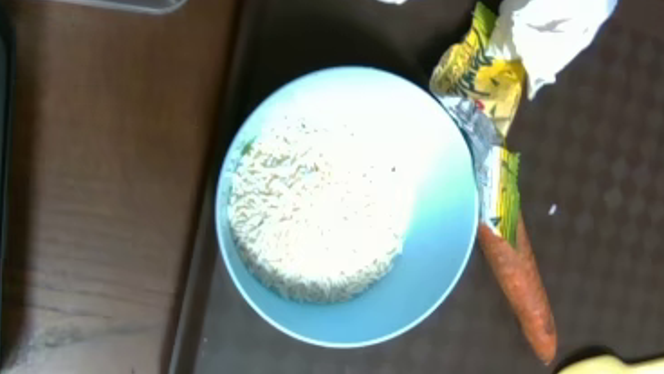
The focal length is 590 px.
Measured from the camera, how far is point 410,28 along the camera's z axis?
30.7 centimetres

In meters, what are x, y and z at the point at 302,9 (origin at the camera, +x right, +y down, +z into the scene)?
(-0.015, -0.084, 0.288)

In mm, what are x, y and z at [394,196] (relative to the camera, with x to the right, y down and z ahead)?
(31, 5, 295)

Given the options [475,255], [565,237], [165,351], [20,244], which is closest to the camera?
[20,244]

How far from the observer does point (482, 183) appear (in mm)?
267

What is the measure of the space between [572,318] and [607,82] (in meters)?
0.139

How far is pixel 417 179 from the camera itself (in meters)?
0.291

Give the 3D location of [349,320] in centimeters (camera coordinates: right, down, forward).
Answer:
(0.8, 6.3, 27.2)

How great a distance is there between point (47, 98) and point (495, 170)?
0.641 feet

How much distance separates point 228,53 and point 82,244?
11.1 cm

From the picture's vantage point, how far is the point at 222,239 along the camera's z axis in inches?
9.63

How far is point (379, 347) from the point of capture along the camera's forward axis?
30.7 centimetres

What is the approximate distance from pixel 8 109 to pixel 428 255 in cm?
19.8

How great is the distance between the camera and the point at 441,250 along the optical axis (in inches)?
10.88

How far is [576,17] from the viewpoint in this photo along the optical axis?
29.0 centimetres

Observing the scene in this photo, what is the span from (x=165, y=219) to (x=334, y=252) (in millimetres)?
82

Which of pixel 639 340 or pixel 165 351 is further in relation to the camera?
pixel 639 340

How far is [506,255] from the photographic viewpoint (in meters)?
0.306

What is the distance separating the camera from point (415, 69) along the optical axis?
0.309 m

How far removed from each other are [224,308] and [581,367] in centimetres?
21.7

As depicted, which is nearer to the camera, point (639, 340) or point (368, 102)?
point (368, 102)

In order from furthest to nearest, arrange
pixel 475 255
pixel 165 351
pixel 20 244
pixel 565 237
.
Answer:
pixel 565 237
pixel 475 255
pixel 165 351
pixel 20 244

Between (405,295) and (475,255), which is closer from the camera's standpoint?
(405,295)
